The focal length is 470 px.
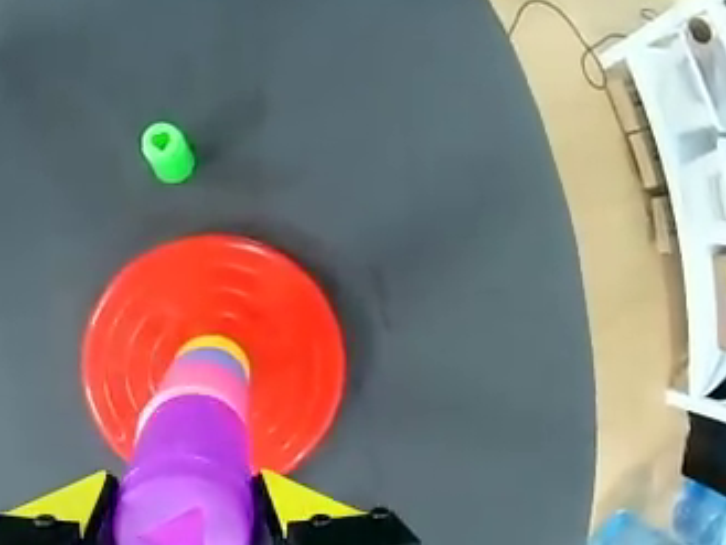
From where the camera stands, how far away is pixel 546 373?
35.3 cm

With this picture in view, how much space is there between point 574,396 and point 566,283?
0.302 ft

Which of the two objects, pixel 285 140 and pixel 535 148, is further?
pixel 535 148

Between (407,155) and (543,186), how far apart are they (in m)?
0.121

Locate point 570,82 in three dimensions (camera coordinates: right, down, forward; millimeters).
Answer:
(689, -571, 1268)

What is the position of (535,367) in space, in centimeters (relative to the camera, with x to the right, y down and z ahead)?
(14.1, 6.9, 35.0)

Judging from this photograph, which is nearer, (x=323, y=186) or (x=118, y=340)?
(x=118, y=340)

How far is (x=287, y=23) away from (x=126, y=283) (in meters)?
0.222

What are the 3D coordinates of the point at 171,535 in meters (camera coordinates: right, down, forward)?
(-0.030, 0.046, 0.067)

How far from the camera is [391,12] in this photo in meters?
0.332

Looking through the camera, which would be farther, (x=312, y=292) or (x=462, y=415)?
(x=462, y=415)

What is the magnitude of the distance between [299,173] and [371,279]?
0.086 metres

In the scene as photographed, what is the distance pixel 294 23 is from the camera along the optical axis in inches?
12.28

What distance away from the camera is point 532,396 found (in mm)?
350

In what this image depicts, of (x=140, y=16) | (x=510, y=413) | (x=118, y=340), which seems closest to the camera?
(x=118, y=340)

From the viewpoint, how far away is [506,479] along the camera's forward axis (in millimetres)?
344

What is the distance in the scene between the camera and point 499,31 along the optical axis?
355 mm

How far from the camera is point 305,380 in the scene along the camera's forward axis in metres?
0.282

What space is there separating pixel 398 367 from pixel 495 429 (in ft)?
0.327

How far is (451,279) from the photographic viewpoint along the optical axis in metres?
0.333

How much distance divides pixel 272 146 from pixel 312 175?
0.108 ft

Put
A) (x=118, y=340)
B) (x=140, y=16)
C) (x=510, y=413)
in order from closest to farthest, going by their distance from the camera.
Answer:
(x=118, y=340) < (x=140, y=16) < (x=510, y=413)

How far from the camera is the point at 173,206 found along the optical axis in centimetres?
28.6
